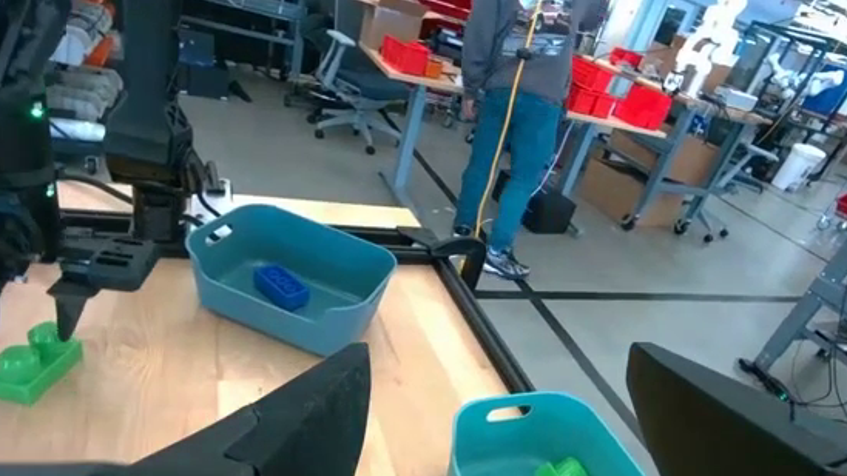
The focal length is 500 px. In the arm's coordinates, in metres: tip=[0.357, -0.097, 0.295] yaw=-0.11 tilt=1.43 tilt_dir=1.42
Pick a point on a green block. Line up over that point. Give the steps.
Green block: pixel (36, 364)
Spot straight below the gripper: below the image
Gap right in the image ~ -0.282 m
Gap up in the image ~ 0.219 m
Image right, in the arm's axes = (cos(yaw), sin(yaw)) = (cos(-0.11), sin(-0.11)) = (0.994, -0.110)
Image up, in the arm's axes = (-sin(yaw), cos(yaw)) = (0.110, 0.994)
Move = gap right * image right + gap up * image up = -0.282 * (0.994, -0.110) + 0.219 * (0.110, 0.994) = (-0.256, 0.249) m
Target = tip + move = (0.357, -0.097) + (-0.256, 0.249) = (0.101, 0.152) m
Length of the move = sqrt((-0.256)**2 + 0.249**2) = 0.357 m
Already lined up (within 0.02 m)? 0.357 >= 0.02, so no
